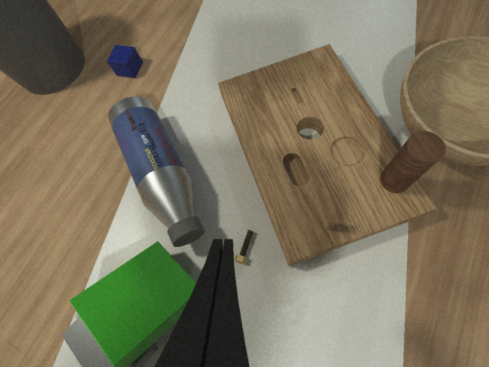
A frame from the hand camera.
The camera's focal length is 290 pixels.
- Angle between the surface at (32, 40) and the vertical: 2 deg
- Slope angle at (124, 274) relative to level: 27 deg
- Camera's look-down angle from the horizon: 67 deg
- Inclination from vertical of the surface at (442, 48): 9 deg
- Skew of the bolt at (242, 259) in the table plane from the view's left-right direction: 70 deg
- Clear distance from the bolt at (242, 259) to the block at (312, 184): 19 mm
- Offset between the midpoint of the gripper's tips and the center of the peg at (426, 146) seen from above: 152 mm
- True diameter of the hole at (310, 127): 27 mm
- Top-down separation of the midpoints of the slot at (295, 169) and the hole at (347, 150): 52 mm
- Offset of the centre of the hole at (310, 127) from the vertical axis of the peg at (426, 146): 91 mm
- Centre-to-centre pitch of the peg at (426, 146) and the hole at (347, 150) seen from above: 49 mm
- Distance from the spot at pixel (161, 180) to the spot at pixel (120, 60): 187 mm
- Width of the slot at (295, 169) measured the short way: 18 mm
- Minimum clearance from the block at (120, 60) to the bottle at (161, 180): 73 mm
